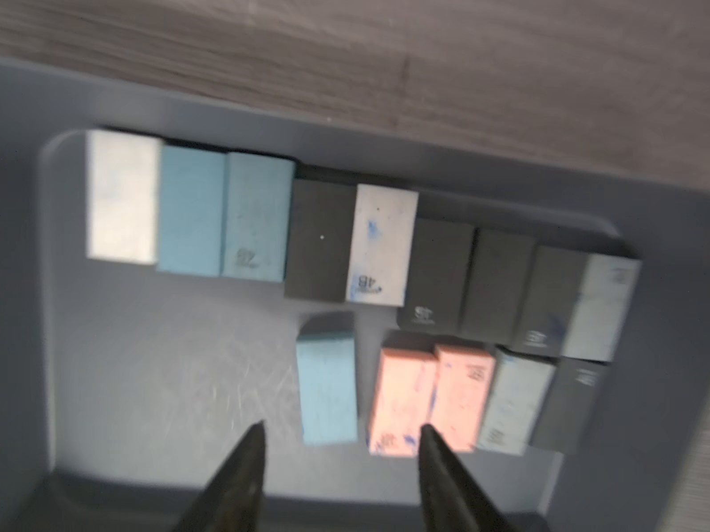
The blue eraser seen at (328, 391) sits 127 mm from the camera.
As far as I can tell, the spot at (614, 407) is 138 mm from the camera.
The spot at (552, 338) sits 132 mm from the camera.
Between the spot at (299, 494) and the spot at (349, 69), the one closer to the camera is the spot at (349, 69).
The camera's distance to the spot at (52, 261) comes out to 126 mm.
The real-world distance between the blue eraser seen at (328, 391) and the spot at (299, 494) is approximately 65 mm.
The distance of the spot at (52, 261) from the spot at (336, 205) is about 126 mm.
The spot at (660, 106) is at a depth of 131 mm.
